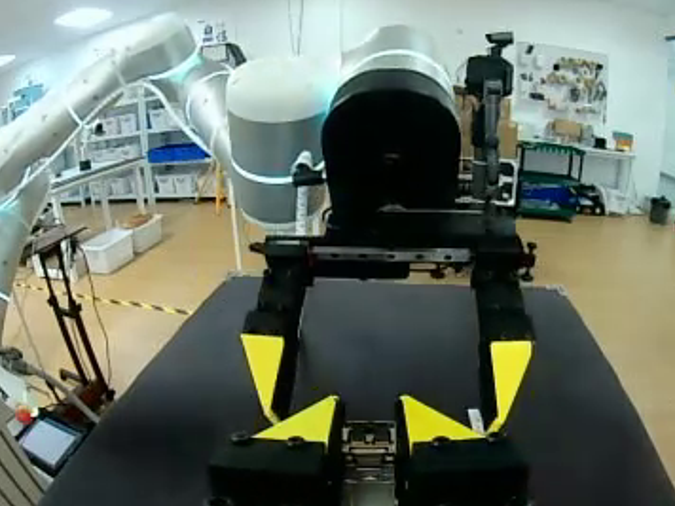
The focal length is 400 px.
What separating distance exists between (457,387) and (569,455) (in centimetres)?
17.5

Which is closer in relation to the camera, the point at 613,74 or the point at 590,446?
the point at 590,446

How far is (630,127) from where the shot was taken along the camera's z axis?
12.008 ft

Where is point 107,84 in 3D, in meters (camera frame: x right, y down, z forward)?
(-0.405, -0.286, 0.564)

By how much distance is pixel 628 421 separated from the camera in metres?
0.365

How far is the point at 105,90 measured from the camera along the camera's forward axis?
0.567m

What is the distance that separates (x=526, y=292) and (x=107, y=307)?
241.5cm

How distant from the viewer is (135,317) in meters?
2.140

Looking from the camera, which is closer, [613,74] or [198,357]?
[198,357]

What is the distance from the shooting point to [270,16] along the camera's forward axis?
3.967 meters

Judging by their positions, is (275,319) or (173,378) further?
(173,378)

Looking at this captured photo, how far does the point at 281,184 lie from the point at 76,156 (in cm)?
484.3

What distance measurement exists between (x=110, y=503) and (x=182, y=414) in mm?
158

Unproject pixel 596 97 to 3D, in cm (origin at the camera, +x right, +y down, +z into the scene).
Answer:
(291.9, -182.3, 364.8)

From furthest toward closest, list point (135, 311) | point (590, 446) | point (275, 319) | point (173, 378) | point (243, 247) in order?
point (243, 247) > point (135, 311) > point (173, 378) > point (590, 446) > point (275, 319)

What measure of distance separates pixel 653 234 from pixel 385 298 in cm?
383.0

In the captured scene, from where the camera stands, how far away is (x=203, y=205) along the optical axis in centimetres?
432.3

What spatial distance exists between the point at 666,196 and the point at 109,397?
5641 mm

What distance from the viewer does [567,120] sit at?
150.22 inches

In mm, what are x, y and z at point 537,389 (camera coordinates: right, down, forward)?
(258, 181, 456)

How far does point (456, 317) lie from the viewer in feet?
2.097

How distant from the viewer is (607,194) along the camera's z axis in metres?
3.733

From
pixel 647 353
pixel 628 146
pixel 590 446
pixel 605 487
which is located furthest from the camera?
pixel 628 146
